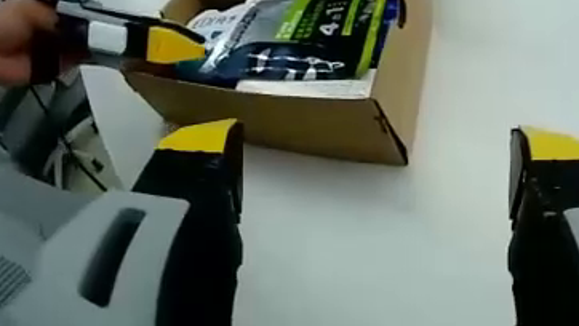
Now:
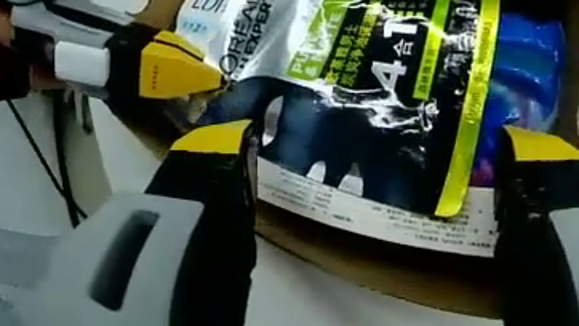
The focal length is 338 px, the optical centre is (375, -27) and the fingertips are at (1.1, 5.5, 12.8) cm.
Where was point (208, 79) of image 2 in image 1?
[196, 50]
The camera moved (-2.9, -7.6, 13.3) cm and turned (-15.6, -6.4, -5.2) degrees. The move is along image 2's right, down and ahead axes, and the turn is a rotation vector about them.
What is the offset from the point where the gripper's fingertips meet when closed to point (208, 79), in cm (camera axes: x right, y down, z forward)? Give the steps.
Match in image 1: (196, 50)
Lens distortion: large, but it has little effect on this depth
Without the rotation = (196, 50) rotated by (15.6, 6.4, 5.2) degrees = (243, -58)
Parallax in y = -58 - 79 = -137 px
Pixels from centre = -58 - (-27) = -31 px
Depth = (focal length * move down - pixels from centre * move ahead) / parallax = (338 * (-7.6) - (-31) * 13.3) / (-137) = (-2568.8 - (-412.3)) / (-137) = -2156.5 / (-137) = 15.7 cm
Right of the camera ≈ -8.7 cm
Down from the camera ≈ 5.6 cm
From the fingertips = (right, down, depth) - fingertips = (-8.7, 5.6, 15.7) - (1.1, 5.5, 12.8) = (-9.8, 0.1, 2.9) cm
Would the fingertips close on that exact spot? no
